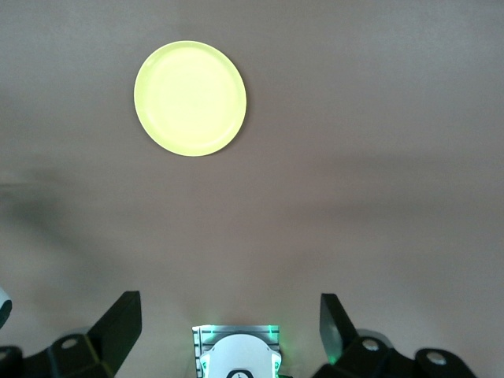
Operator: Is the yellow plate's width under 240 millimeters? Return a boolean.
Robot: True
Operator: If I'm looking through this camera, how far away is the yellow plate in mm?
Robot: 507 millimeters
